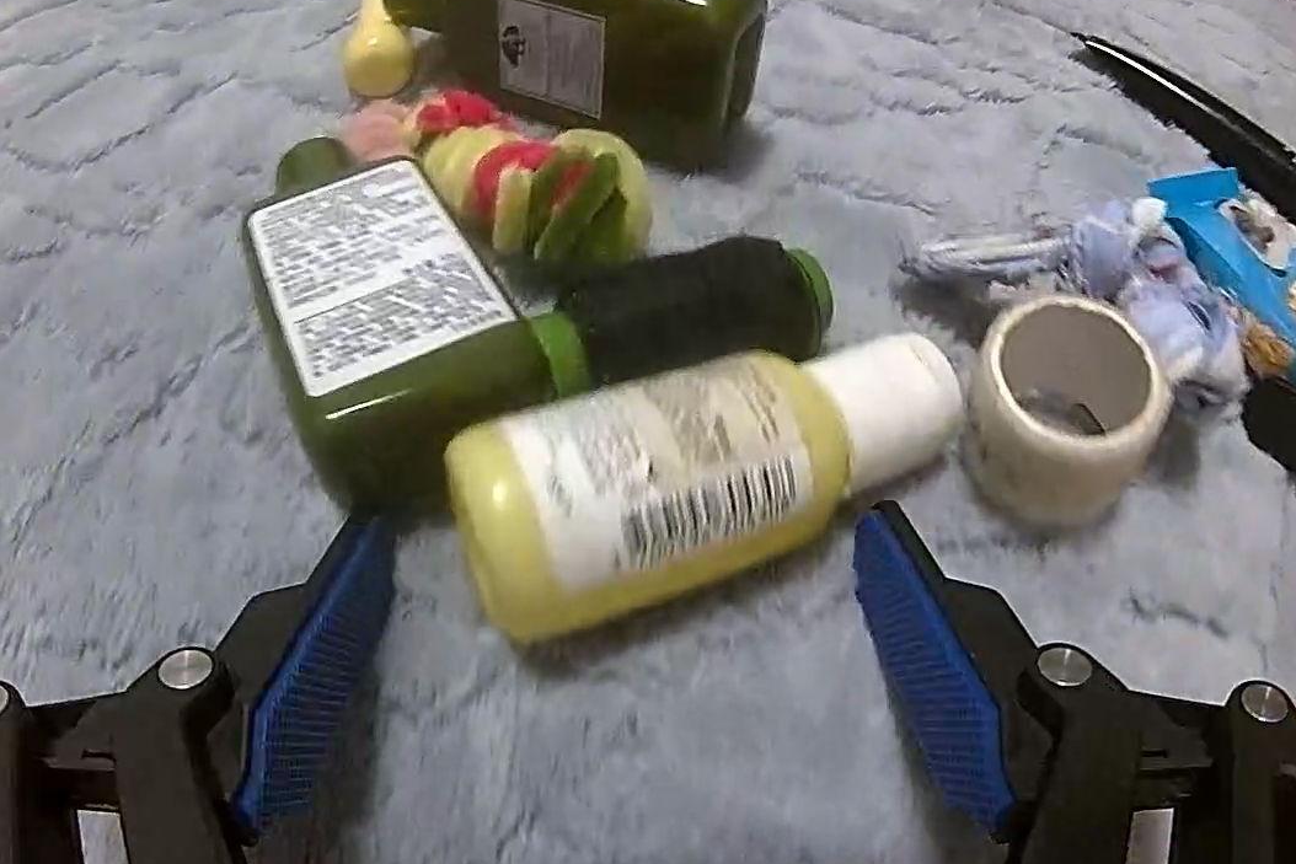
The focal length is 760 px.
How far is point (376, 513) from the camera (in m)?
0.109
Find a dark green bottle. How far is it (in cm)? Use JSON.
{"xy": [569, 25], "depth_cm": 16.9}
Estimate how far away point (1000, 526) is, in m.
0.115
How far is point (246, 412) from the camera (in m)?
0.127
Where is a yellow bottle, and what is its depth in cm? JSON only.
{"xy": [598, 508], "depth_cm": 8.9}
